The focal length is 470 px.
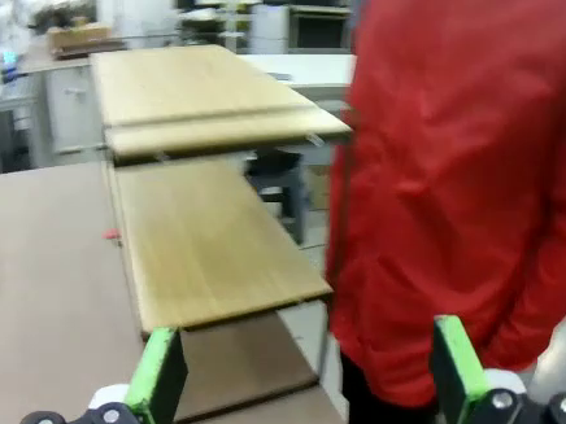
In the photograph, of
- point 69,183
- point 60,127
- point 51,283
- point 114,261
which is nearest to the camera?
point 51,283

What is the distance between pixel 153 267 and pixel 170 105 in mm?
185

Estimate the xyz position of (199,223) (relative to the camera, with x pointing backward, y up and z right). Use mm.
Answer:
(-594, -15, -107)

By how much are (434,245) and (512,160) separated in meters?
0.15

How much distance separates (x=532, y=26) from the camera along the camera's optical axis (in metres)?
0.41

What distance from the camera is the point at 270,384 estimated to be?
1.893 ft

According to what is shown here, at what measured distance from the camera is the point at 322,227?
2622 mm

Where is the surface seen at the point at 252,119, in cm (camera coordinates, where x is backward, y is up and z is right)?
(-39.8, 7.9, -2.6)

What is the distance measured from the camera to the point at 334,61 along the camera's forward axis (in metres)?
2.37

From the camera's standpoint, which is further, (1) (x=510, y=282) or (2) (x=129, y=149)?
(1) (x=510, y=282)

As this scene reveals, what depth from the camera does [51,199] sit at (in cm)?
93.0

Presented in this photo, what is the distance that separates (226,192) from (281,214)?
1.83 m

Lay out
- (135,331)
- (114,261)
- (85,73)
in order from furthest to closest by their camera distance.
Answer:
(85,73) → (114,261) → (135,331)

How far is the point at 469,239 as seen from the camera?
533mm

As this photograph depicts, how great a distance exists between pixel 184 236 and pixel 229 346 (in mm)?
176

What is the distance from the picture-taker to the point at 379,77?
611 mm

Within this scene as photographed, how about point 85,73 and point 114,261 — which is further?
point 85,73

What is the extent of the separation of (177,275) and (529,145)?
0.41 meters

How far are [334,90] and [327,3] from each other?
17.522ft

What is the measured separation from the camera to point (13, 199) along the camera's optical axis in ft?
3.01

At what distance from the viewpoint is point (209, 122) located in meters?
0.39

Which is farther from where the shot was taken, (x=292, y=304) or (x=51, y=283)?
(x=51, y=283)

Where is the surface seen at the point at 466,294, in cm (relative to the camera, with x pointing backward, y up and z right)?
(-56.7, -10.8, 23.7)
